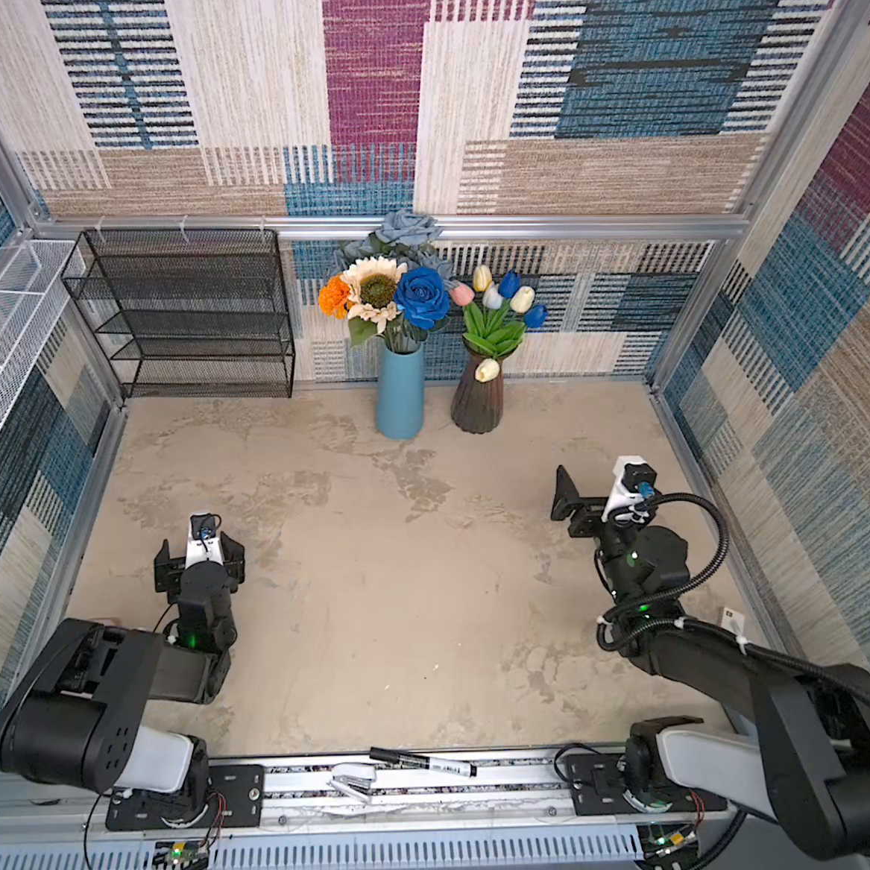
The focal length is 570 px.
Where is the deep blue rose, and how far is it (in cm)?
(425, 295), 70.6 cm
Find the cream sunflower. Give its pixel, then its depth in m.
(373, 290), 0.780 m
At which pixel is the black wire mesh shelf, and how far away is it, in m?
(189, 314), 1.130 m
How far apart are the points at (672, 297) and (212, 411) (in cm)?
96.8
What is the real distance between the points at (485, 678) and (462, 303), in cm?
60.4
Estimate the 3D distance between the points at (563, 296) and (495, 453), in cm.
34.5
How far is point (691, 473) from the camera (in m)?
1.151
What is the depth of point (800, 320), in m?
0.874
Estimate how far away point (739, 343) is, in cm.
102.3
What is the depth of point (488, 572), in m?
0.954
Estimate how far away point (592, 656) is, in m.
0.867
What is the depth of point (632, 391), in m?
1.244
